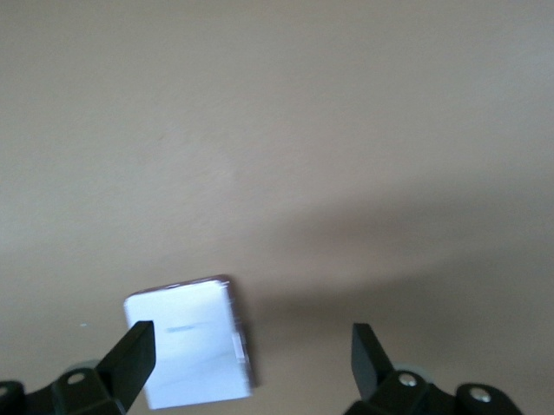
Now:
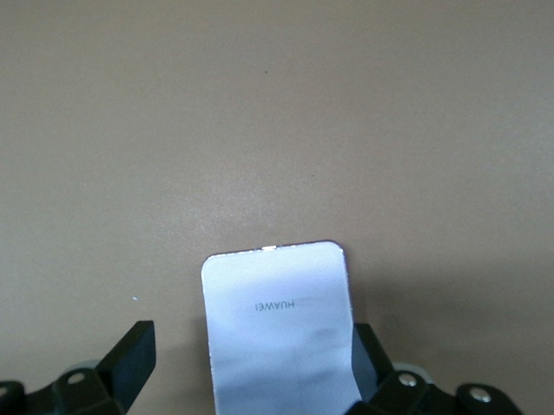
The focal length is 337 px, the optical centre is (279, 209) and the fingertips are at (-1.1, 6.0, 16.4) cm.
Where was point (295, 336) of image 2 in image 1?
[196, 349]
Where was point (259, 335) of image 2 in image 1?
[170, 349]
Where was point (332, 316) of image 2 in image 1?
[220, 334]
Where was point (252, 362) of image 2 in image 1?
[169, 367]
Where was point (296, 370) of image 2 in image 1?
[199, 371]
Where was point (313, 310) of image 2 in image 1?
[207, 331]
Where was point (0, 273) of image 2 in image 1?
out of view
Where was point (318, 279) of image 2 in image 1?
[209, 309]
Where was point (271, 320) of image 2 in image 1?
[178, 339]
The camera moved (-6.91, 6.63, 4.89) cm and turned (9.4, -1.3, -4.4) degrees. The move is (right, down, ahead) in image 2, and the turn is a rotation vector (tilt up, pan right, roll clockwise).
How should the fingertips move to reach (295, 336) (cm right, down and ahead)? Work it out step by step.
In image 1: (196, 349)
Lens distortion: small
With the camera's turn undone = (196, 349) rotated by (-9.4, 1.3, 4.4) degrees = (184, 411)
Shift in x = 184 - 295 = -111 px
Pixels from centre = 184 - 279 = -95 px
Depth = (focal length * move right - pixels from centre * move ahead) / shift = (337 * (-6.91) - (-95) * 4.89) / (-111) = (-2328.67 - (-464.55)) / (-111) = -1864.12 / (-111) = 16.8 cm
Right of the camera = (x - centre x) * depth / focal length = (295 - 279) * 16.8 / 337 = 0.8 cm
Down from the camera = (y - centre y) * depth / focal length = (336 - 209) * 16.8 / 337 = 6.3 cm
Offset = (right, down, depth) - fingertips = (0.8, 6.3, 16.8) - (-1.1, 6.0, 16.4) = (1.9, 0.3, 0.4) cm
Between the fingers? yes
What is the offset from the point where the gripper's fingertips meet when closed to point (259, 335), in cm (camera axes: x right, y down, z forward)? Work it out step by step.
In image 1: (170, 349)
Lens distortion: small
With the camera's turn undone = (170, 349) rotated by (-9.4, 1.3, 4.4) degrees = (156, 408)
Shift in x = 156 - 259 = -103 px
Pixels from centre = 156 - 279 = -123 px
Depth = (focal length * move right - pixels from centre * move ahead) / shift = (337 * (-6.91) - (-123) * 4.89) / (-103) = (-2328.67 - (-601.47)) / (-103) = -1727.2 / (-103) = 16.8 cm
Right of the camera = (x - centre x) * depth / focal length = (259 - 279) * 16.8 / 337 = -1.0 cm
Down from the camera = (y - centre y) * depth / focal length = (335 - 209) * 16.8 / 337 = 6.3 cm
Offset = (right, down, depth) - fingertips = (-1.0, 6.3, 16.8) - (-1.1, 6.0, 16.4) = (0.1, 0.3, 0.4) cm
Between the fingers? yes
